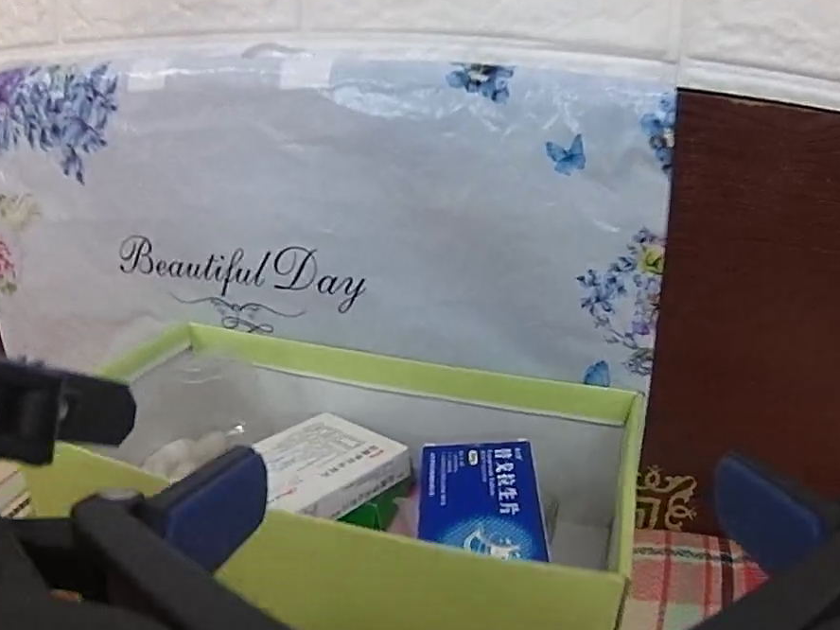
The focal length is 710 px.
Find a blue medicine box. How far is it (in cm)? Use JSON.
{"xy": [478, 490], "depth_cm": 32.2}
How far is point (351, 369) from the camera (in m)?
0.391
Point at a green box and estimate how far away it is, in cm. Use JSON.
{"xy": [346, 585], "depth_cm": 23.7}
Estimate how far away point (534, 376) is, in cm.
37.0
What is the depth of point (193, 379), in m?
0.413
